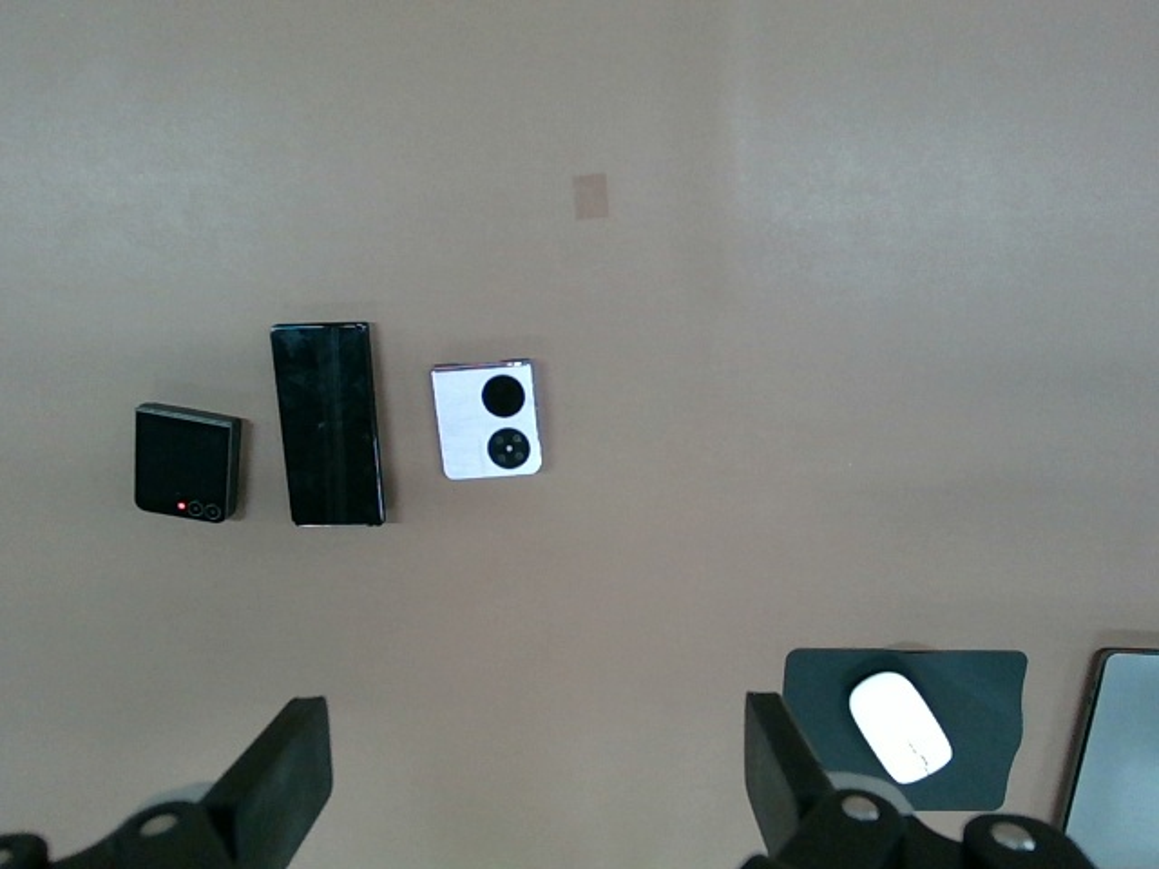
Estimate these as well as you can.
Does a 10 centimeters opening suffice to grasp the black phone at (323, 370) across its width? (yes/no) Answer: yes
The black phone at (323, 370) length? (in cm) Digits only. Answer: 15.3
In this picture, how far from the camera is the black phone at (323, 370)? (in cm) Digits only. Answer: 51.8
